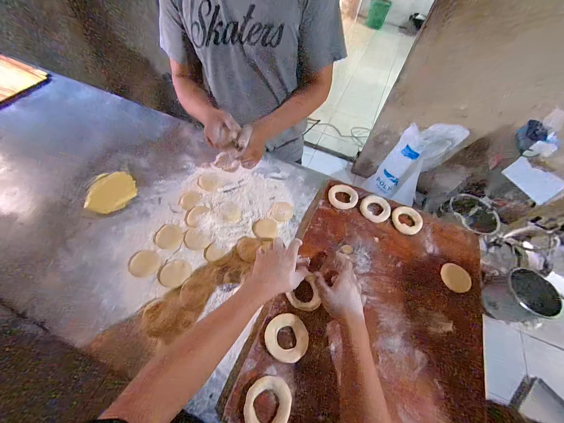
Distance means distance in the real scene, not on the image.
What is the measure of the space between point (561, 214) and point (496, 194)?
0.383 meters

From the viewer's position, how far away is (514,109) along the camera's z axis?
1298 mm

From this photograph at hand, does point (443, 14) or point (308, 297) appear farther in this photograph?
point (443, 14)

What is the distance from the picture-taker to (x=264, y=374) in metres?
0.438

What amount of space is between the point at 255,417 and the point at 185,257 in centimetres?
34.0

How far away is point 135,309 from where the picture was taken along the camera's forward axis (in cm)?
49.1

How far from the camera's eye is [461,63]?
139.3cm

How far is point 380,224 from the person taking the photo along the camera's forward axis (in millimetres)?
648

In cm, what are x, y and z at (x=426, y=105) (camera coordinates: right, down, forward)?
(94.6, -68.9, 156.3)

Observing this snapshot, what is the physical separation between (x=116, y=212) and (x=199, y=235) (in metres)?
0.232

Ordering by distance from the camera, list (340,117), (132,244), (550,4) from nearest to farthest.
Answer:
(132,244) → (550,4) → (340,117)

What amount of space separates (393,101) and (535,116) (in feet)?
2.446

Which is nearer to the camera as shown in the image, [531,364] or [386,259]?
[386,259]

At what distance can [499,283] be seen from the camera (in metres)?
1.489

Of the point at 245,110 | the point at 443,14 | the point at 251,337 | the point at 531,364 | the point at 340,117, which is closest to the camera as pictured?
the point at 251,337

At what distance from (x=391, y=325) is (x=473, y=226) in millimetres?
1524

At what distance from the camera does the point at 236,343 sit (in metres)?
0.481

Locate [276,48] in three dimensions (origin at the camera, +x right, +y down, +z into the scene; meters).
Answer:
(-0.013, -0.422, 0.621)

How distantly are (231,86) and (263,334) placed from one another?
2.110ft

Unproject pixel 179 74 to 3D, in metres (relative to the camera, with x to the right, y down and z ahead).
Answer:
(-0.327, -0.434, 0.760)

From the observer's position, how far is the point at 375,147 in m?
1.903

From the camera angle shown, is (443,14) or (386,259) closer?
(386,259)

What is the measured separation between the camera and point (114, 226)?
58.9 centimetres
